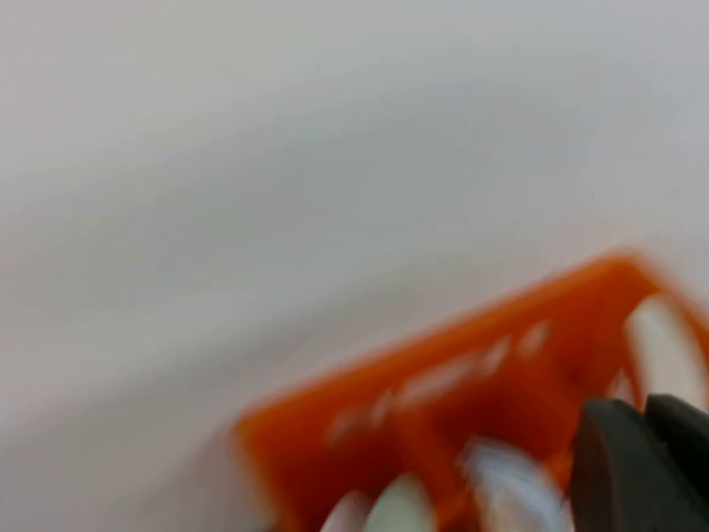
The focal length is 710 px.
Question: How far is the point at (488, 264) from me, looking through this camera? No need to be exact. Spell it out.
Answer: Four hundred four millimetres.

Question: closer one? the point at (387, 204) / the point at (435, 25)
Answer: The point at (435, 25).

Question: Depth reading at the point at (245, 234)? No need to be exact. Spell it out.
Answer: Three hundred six millimetres.

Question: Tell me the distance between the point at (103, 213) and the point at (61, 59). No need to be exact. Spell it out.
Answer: Sixty-two millimetres.

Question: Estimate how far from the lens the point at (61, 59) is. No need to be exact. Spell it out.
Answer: Two hundred twenty-five millimetres.

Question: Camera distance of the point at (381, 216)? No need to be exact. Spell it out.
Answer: Three hundred thirty-seven millimetres.

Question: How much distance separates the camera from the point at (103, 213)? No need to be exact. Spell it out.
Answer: Two hundred sixty-seven millimetres.

